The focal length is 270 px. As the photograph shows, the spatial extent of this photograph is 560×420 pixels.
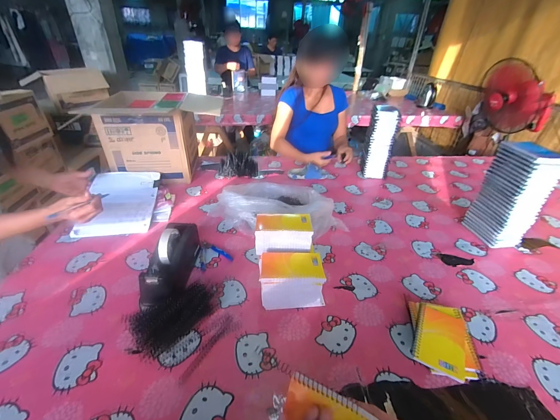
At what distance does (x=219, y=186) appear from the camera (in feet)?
3.63

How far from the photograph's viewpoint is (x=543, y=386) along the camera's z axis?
0.49m

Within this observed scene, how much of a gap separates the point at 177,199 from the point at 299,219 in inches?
21.78

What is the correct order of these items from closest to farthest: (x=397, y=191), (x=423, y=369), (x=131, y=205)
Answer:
(x=423, y=369)
(x=131, y=205)
(x=397, y=191)

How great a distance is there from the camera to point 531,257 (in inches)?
31.01

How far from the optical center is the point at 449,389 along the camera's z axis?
0.48m

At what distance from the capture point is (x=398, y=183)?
3.875ft

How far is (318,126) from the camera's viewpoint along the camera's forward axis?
1.47 metres

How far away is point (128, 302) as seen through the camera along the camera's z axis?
60.9 centimetres

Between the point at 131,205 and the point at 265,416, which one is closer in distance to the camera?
the point at 265,416

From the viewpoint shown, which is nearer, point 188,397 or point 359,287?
point 188,397

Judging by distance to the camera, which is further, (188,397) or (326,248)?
(326,248)

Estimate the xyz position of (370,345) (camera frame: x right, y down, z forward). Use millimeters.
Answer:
(185, 276, 543)

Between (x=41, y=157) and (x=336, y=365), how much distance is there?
2387 millimetres

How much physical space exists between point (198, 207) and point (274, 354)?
59.4 centimetres

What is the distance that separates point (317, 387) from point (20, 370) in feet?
1.76

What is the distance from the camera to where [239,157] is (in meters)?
1.20

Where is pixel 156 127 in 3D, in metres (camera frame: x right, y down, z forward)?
(-0.451, -0.301, 0.972)

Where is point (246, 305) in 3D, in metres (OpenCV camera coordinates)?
(-0.077, 0.218, 0.609)

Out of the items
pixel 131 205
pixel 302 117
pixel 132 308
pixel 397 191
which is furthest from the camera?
pixel 302 117

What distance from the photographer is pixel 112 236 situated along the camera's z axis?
80.6 cm

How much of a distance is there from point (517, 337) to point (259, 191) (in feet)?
2.59

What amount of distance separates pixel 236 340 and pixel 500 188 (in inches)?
33.04
